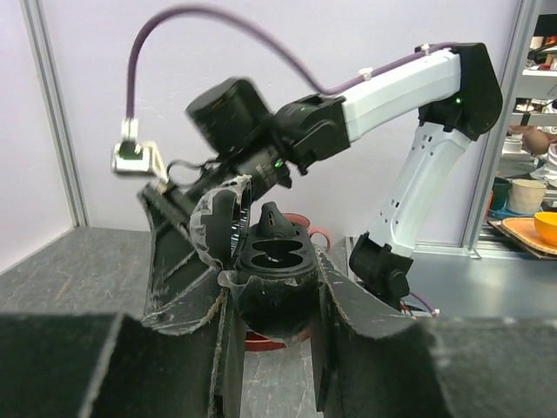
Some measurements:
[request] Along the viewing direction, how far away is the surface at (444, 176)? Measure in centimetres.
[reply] The depth of the surface at (444, 176) is 48.6cm.
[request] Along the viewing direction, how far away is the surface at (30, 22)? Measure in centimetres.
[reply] The depth of the surface at (30, 22) is 74.6cm.
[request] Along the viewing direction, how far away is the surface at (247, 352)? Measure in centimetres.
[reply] The depth of the surface at (247, 352) is 51.6cm.
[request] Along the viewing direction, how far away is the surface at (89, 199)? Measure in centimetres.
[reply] The depth of the surface at (89, 199) is 91.8cm.
